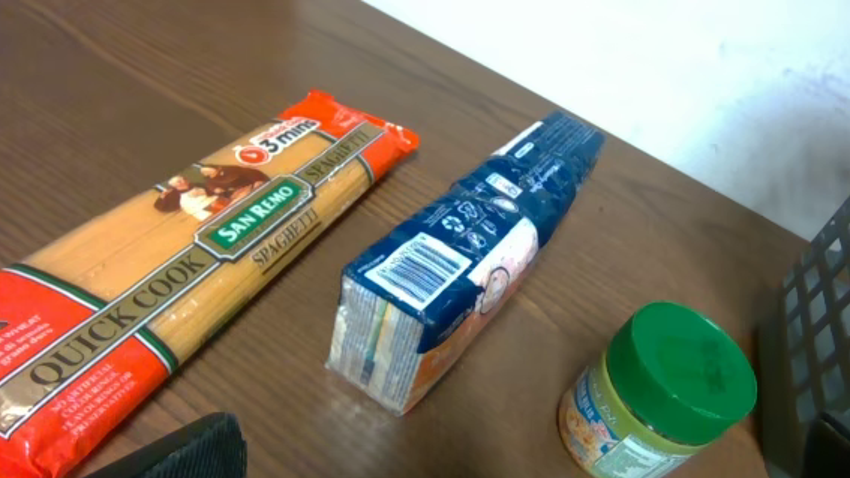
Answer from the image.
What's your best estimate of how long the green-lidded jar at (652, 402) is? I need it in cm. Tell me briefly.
The estimate for the length of the green-lidded jar at (652, 402) is 9.9 centimetres.

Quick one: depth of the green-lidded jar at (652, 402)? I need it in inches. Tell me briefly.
The distance from the camera to the green-lidded jar at (652, 402) is 8.5 inches.

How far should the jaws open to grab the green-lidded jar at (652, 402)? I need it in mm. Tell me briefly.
A grasp on the green-lidded jar at (652, 402) requires a jaw opening of about 60 millimetres.

